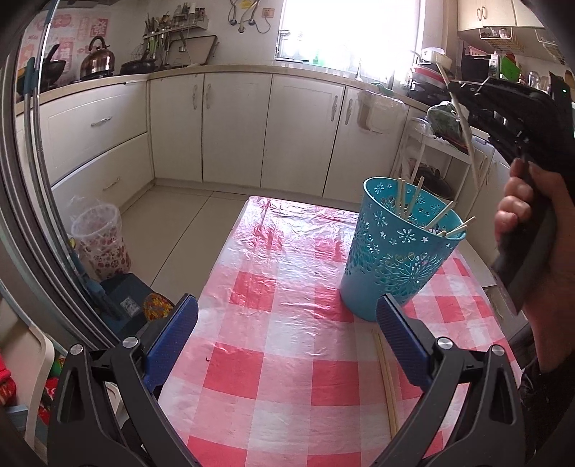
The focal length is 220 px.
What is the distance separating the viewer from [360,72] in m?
1.21

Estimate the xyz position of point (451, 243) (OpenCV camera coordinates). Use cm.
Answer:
(15.6, 0.9, 16.6)

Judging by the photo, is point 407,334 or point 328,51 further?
point 328,51

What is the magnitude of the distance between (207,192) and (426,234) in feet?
4.32

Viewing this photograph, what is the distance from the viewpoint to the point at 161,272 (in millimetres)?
790

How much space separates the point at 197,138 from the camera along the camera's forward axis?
3.575ft

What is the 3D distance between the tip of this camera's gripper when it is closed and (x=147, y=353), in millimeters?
87

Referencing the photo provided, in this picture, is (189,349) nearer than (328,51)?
Yes

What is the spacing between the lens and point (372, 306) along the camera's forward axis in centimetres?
24.7

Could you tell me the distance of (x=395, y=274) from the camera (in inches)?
8.07

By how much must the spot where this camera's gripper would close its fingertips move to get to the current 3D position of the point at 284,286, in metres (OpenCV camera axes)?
(-0.002, 0.036, 0.165)

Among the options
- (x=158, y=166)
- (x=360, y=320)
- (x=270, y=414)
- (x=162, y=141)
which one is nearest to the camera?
(x=270, y=414)

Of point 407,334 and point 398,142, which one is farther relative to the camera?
point 398,142

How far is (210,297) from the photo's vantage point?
0.840ft

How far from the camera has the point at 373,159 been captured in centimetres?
109.4

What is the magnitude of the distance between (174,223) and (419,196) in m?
1.08

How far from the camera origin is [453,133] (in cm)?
70.8

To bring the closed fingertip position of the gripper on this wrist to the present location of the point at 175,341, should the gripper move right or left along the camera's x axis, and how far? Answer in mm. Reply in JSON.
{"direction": "left", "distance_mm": 48}

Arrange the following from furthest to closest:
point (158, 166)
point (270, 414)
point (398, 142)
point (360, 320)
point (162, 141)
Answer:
point (158, 166) → point (162, 141) → point (398, 142) → point (360, 320) → point (270, 414)

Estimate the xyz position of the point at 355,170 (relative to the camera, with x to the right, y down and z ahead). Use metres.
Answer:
(0.387, -0.352, 1.144)

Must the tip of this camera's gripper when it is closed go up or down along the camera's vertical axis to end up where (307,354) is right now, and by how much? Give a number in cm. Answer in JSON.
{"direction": "down", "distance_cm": 10.0}

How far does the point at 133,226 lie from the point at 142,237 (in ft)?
0.42

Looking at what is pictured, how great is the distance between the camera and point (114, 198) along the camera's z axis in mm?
887

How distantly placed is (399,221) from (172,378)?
0.26 m

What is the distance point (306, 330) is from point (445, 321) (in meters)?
0.23

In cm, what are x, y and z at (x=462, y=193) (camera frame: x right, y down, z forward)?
(94.5, -21.6, 88.9)

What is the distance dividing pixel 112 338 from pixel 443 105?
1.48 meters
